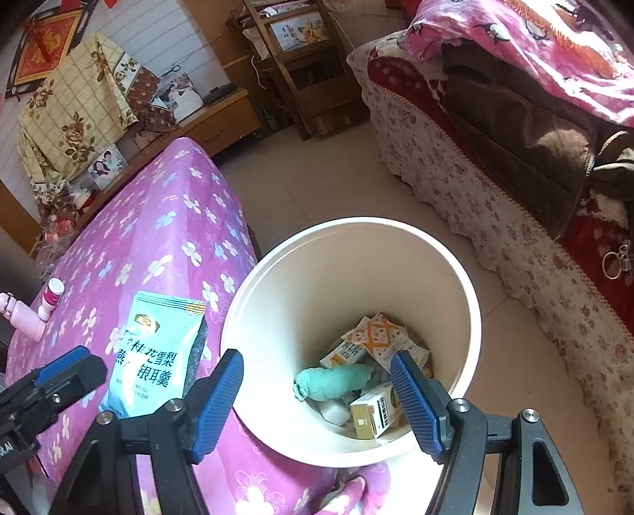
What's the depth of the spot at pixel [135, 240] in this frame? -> The camera is 13 in from the spot at pixel [135, 240].
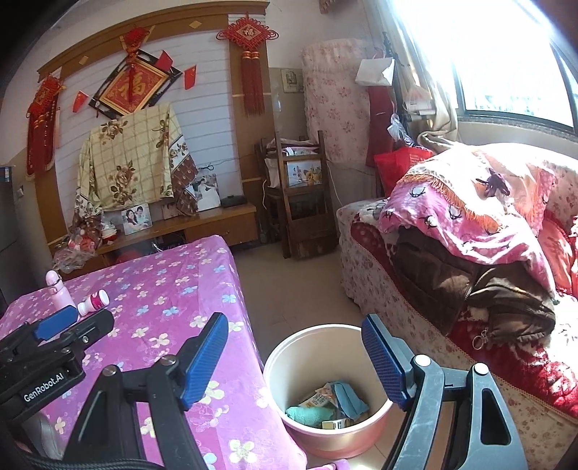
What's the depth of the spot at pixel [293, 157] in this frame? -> The camera is 57 in from the spot at pixel [293, 157].
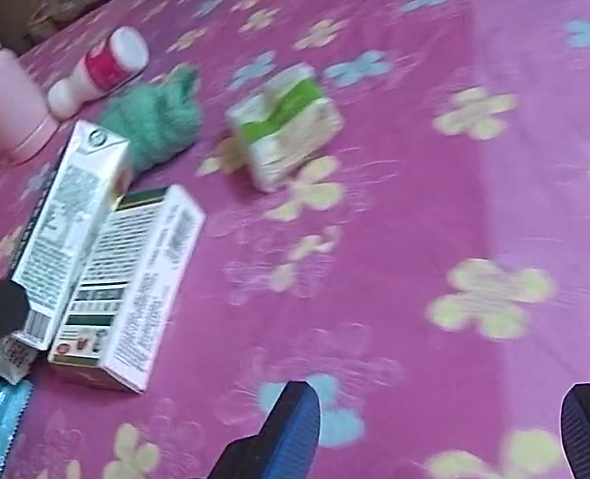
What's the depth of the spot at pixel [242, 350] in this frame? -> The camera is 9 in from the spot at pixel [242, 350].
